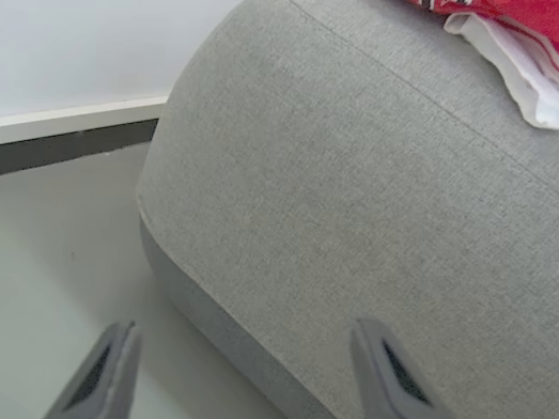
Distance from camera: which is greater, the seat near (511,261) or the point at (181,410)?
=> the point at (181,410)
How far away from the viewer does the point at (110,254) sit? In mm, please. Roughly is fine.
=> around 570 mm
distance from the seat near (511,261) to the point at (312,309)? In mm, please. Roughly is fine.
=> around 135 mm
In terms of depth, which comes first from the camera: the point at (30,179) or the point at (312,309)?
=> the point at (312,309)
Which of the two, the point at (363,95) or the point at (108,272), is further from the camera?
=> the point at (108,272)
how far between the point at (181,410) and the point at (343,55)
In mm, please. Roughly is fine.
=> around 328 mm
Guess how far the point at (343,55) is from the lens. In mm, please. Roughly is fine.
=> around 362 mm
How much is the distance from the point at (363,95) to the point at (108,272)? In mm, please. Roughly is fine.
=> around 338 mm
